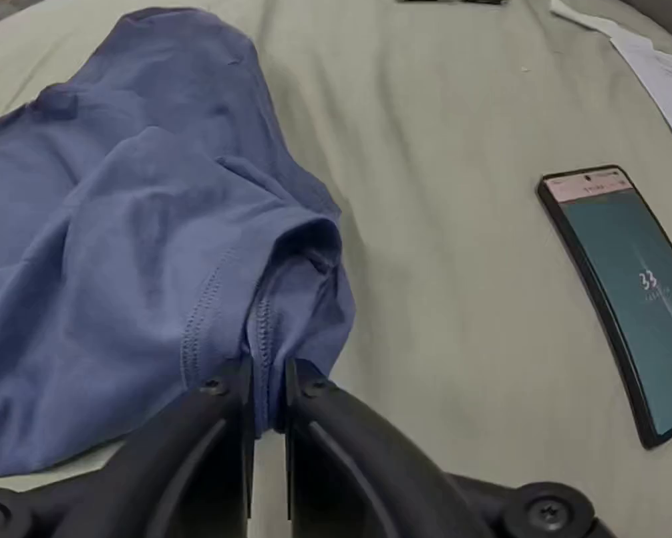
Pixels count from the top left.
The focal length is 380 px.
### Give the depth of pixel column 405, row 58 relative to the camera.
Roughly 11.5 inches

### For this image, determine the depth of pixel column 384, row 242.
Roughly 7.8 inches

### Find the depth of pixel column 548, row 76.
Roughly 11.0 inches

